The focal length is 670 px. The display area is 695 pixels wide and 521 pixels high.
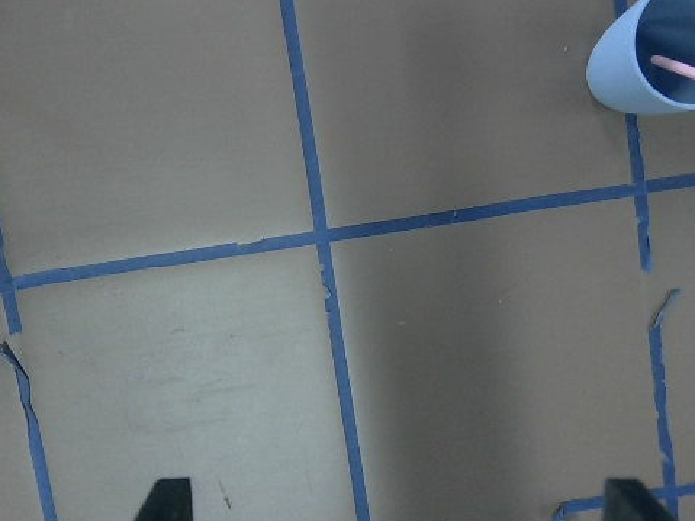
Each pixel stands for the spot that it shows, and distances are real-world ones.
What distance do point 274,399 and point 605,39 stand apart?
0.343 m

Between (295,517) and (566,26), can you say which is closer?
(566,26)

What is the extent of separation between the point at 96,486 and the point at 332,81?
1.166ft

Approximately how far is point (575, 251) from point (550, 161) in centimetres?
7.0

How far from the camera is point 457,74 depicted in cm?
49.0

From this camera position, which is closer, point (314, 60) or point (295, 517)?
point (314, 60)

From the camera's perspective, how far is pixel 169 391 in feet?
1.673

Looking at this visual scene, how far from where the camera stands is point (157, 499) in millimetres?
135

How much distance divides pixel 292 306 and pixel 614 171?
0.259 metres

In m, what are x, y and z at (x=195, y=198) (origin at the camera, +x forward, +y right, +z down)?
(0.496, -0.113, -0.046)

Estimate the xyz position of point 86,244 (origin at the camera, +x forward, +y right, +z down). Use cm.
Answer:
(49.8, -19.4, -1.2)

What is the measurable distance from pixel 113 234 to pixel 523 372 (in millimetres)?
324

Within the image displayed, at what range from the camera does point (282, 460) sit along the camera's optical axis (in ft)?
1.696

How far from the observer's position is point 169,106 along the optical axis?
489 millimetres

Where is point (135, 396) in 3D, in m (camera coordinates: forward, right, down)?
(0.510, -0.161, 0.103)

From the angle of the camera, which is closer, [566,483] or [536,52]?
[536,52]

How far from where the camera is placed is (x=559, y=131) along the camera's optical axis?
495 millimetres

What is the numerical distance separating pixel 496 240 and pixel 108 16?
327 millimetres

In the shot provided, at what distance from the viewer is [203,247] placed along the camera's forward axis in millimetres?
499

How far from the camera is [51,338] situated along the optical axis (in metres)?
0.504

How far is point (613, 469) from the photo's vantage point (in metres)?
0.521
